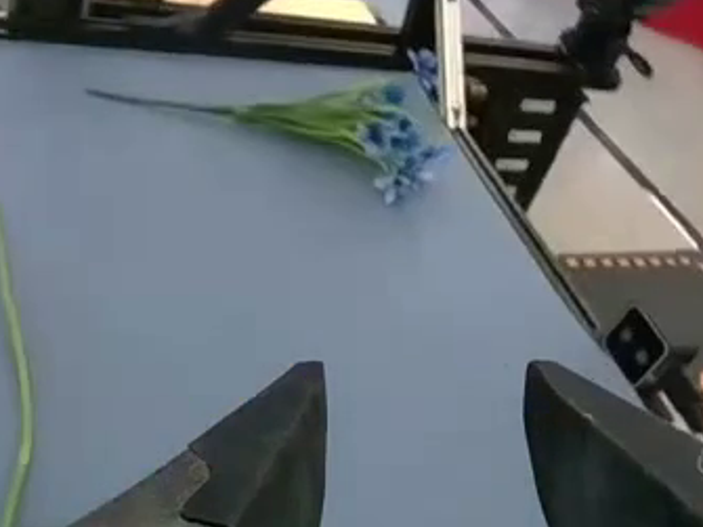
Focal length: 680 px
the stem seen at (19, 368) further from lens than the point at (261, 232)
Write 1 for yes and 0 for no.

0

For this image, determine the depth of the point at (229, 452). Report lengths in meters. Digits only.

0.074

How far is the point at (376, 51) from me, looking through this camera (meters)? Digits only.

0.725

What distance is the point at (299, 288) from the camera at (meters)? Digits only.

0.459

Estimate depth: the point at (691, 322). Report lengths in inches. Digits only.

76.2

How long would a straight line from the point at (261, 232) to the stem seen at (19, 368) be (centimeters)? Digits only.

18.9

